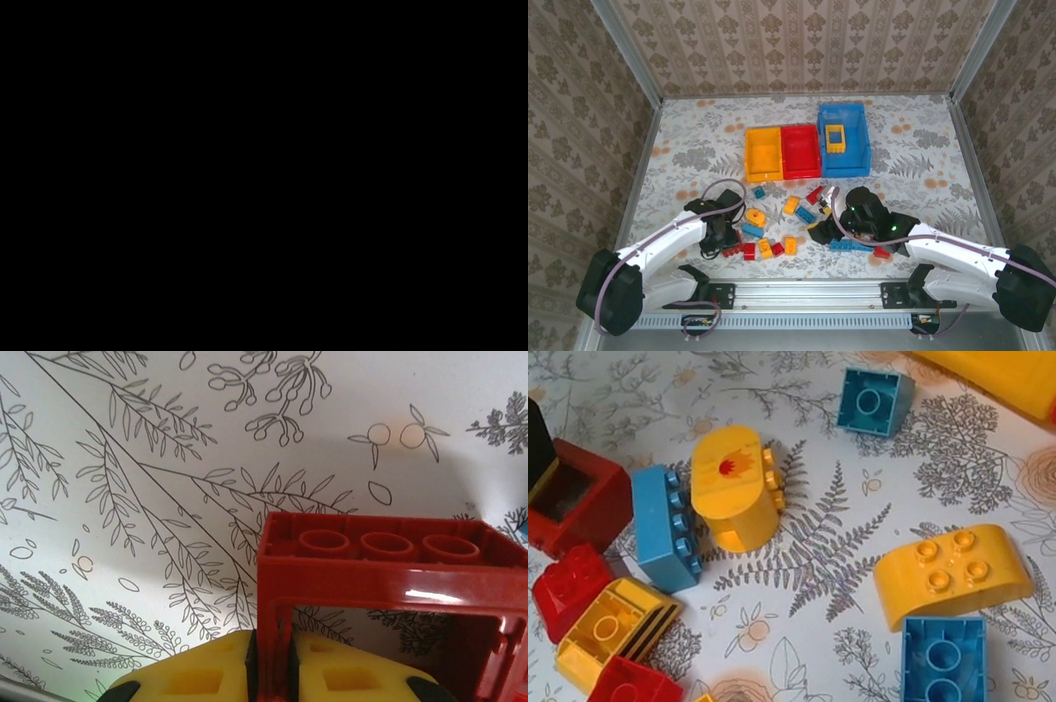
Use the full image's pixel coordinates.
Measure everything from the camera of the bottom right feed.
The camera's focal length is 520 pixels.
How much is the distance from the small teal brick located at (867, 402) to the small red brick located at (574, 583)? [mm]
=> 186 mm
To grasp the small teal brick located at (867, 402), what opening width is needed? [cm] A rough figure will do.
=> 4 cm
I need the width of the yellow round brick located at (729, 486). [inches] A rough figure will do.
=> 2 in
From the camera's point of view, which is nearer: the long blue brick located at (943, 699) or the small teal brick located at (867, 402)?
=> The long blue brick
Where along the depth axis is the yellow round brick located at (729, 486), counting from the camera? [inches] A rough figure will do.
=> 10 in
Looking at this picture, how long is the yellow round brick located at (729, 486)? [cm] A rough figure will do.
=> 7 cm
